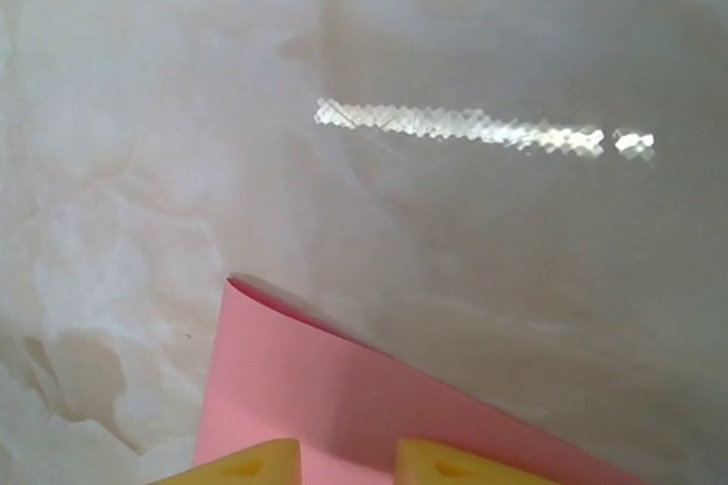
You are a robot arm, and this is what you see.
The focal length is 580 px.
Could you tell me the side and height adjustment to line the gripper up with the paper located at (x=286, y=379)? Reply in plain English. Move the gripper 1.1 cm to the left and 0.8 cm up.
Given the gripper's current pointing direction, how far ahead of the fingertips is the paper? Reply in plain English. 1.2 cm more.
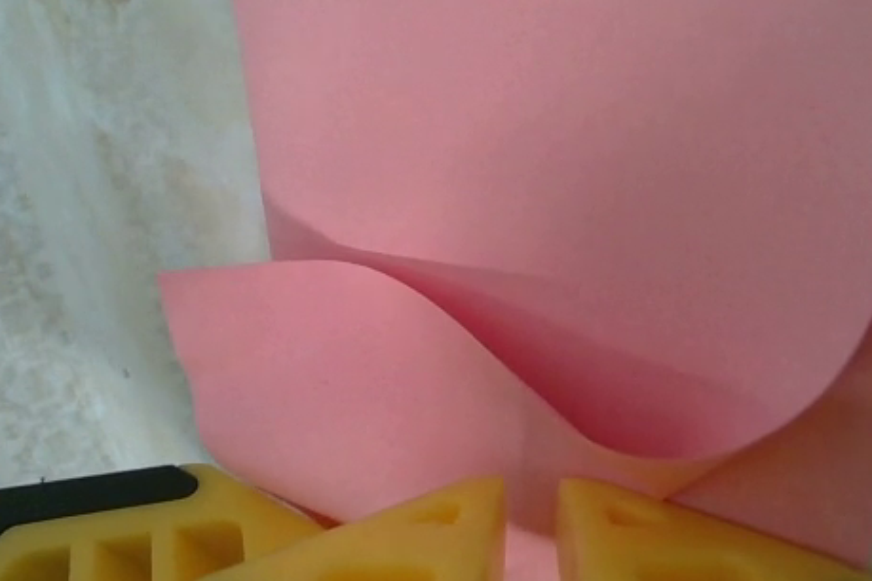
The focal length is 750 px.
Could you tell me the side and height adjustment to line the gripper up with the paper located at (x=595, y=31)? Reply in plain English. Move the gripper 0.5 cm to the right and 5.9 cm up.
